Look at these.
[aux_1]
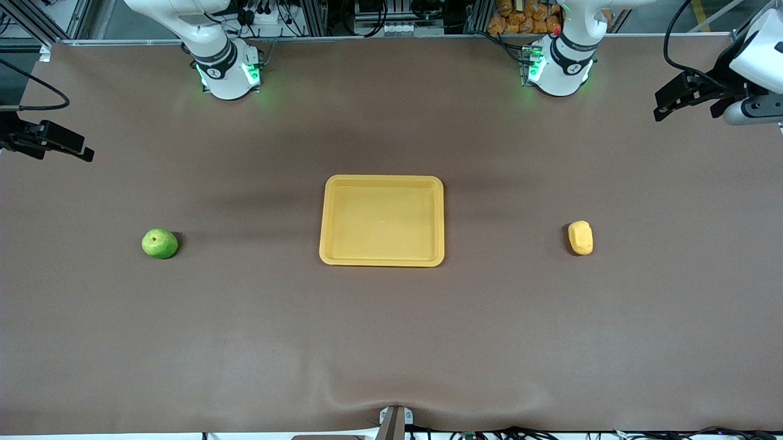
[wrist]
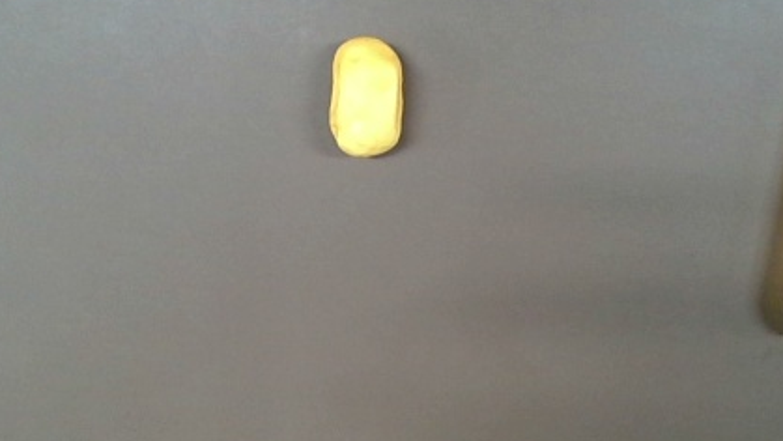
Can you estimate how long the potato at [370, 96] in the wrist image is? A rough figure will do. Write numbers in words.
Four inches.
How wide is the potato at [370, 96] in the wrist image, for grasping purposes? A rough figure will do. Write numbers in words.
Two inches.
